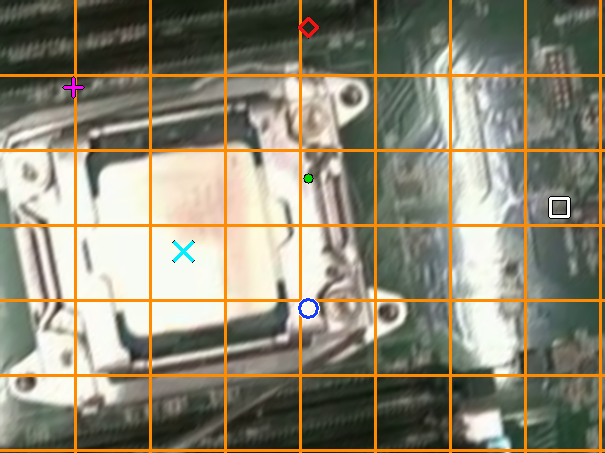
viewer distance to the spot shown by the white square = 0.219 metres.
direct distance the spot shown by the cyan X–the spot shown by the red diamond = 0.066 metres.
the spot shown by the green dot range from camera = 0.203 metres.
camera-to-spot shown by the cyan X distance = 0.197 metres.
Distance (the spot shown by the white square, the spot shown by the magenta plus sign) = 0.130 metres.
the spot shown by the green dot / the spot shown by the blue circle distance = 0.032 metres.
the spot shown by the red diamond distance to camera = 0.208 metres.
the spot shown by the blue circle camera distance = 0.202 metres.
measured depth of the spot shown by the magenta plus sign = 0.200 metres.
